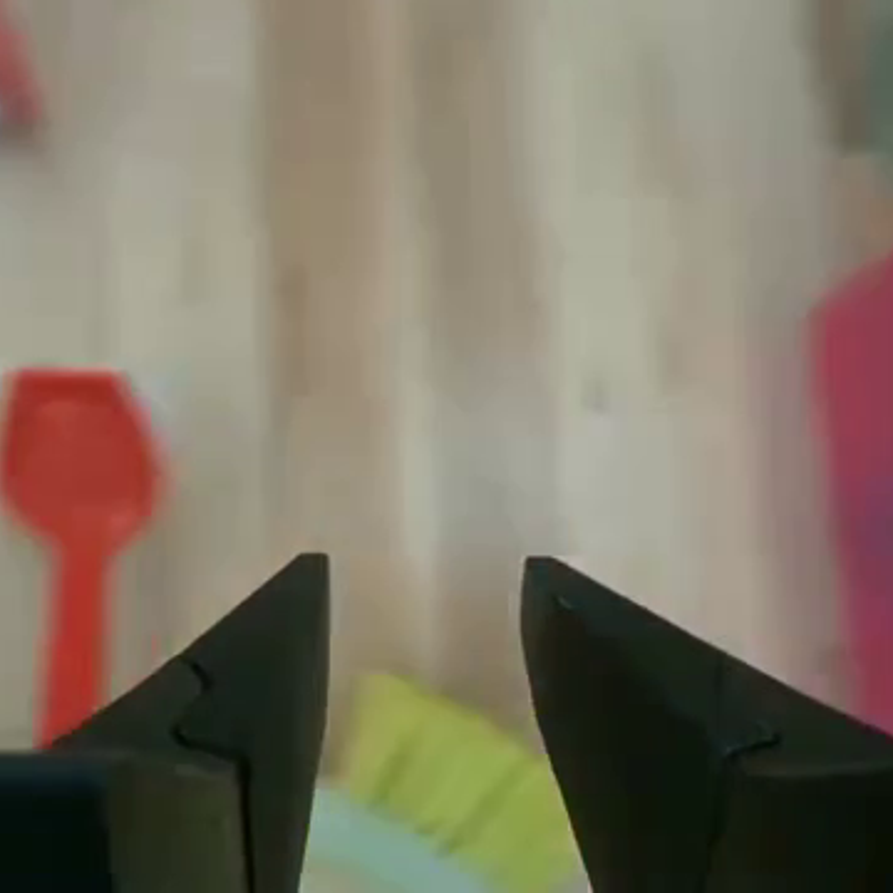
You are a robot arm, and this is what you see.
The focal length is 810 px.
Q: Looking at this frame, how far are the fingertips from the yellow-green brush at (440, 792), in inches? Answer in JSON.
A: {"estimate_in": 4.9}
